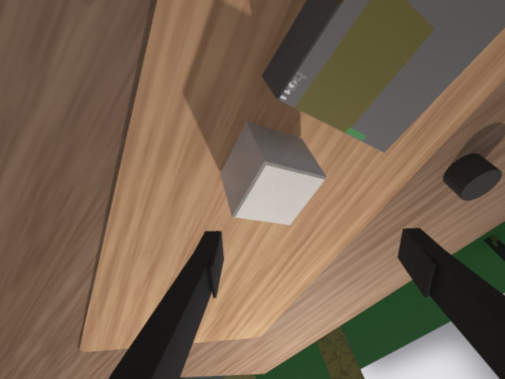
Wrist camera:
- Along the approach vector, what's the offset from the TCP to the cap?
a: 11.7 cm
b: 26.8 cm
c: 17.7 cm
d: 7.7 cm
- a: 11.7 cm
- State the distance between the gripper fingertips and the box at pixel 378,60.
a: 7.0 cm
b: 9.8 cm
c: 5.0 cm
- b: 9.8 cm
- Q: lateral offset of the cube at pixel 270,175 from the end effector's fingertips.
a: 2.1 cm to the right
b: 2.1 cm to the left
- b: 2.1 cm to the left
- Is the cap rightward of where the gripper currently is?
a: Yes
b: No
- a: Yes
- Say the move that gets the fingers lined up with the spot at pixel 166,68.
a: 7.6 cm to the left / 8.5 cm down
b: 7.6 cm to the left / 8.5 cm up
c: 7.6 cm to the right / 8.5 cm down
d: 7.6 cm to the right / 8.5 cm up
- b: 7.6 cm to the left / 8.5 cm up
- Are the gripper fingertips closer than 50 cm to the spot at pixel 13,284?
a: Yes
b: No
- a: Yes
